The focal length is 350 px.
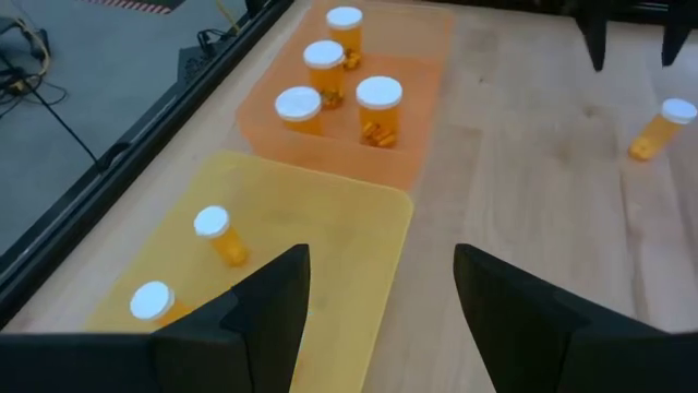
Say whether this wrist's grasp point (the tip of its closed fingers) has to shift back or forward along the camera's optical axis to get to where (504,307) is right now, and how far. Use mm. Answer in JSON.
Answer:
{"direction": "back", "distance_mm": 31}

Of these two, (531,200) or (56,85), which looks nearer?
(531,200)

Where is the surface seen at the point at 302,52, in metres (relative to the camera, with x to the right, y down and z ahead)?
(-0.061, -0.182, 0.437)

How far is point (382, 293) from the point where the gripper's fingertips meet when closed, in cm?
19.6

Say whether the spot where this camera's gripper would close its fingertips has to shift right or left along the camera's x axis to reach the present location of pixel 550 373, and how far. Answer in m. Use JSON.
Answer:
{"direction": "right", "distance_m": 0.026}

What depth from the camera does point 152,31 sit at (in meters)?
2.22

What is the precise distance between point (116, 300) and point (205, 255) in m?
0.08

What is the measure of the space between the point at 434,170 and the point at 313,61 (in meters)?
0.18

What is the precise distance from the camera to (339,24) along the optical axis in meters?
0.42

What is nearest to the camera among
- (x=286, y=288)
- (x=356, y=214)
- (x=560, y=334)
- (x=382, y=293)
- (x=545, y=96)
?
(x=560, y=334)

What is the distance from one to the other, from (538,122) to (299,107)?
0.27 metres

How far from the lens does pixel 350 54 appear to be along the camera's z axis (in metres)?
0.47

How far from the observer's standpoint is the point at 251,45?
0.52m

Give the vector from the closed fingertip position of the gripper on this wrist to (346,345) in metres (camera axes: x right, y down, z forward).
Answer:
(-0.015, 0.094, 0.163)

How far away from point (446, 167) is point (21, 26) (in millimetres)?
3095

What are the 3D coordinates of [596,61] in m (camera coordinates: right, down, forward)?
(0.252, -0.143, 0.361)

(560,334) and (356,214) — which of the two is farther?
(356,214)

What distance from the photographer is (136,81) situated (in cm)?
192.9

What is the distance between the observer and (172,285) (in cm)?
31.0

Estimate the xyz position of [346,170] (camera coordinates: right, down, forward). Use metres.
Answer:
(-0.006, -0.029, 0.352)

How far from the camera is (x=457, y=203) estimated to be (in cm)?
34.5

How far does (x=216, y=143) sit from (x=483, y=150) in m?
0.30

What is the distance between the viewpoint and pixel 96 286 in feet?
1.03

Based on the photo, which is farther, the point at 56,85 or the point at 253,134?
the point at 56,85

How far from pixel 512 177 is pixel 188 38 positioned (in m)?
2.34

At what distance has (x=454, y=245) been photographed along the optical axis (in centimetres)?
31.9

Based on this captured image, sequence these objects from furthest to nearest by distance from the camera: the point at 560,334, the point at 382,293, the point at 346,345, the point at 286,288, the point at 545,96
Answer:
the point at 545,96
the point at 382,293
the point at 346,345
the point at 286,288
the point at 560,334
